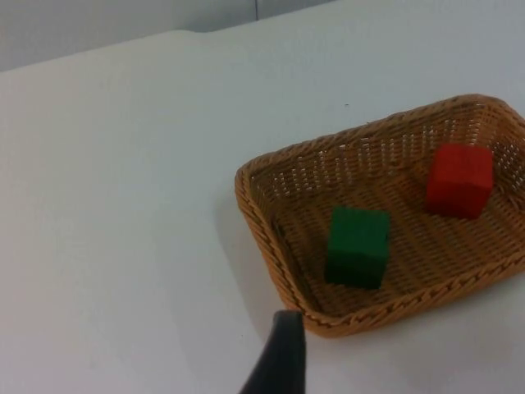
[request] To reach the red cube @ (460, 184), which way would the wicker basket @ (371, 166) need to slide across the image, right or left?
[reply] right
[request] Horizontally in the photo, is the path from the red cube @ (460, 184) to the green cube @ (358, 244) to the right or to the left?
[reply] left
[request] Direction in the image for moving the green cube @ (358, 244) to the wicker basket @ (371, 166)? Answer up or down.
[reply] up
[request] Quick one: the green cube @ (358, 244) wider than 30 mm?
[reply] yes
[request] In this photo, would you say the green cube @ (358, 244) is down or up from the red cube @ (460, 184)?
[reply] down
